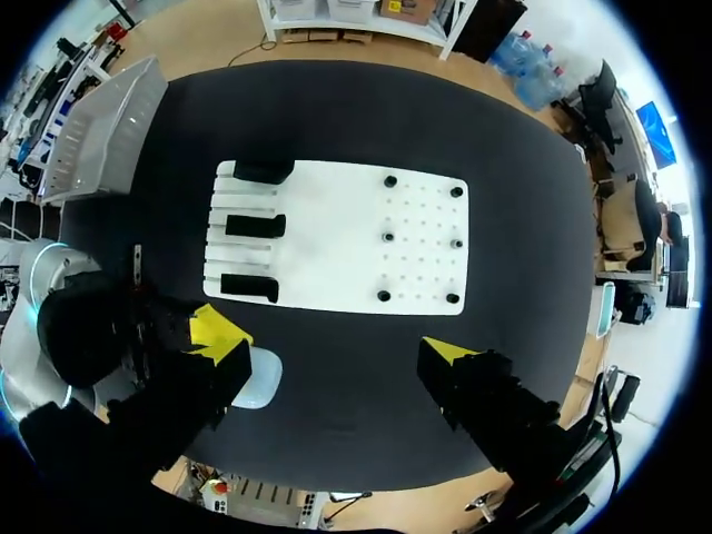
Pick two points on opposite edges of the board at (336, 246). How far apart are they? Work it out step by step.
Actual size: about 15.7 cm
Edge pixels: (332, 310), (343, 163)
Apparent size = sqrt((343 - 332)^2 + (310 - 163)^2) = 147 px
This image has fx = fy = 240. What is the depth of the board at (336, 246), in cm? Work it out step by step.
Distance from the camera = focal length * actual size / apparent size = 240 * 15.7 / 147 = 25.6 cm
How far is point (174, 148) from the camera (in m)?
0.241
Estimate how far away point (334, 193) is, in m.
0.239
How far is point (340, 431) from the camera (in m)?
0.243
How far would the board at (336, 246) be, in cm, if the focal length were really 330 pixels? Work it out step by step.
Distance from the camera = focal length * actual size / apparent size = 330 * 15.7 / 147 = 35.2 cm
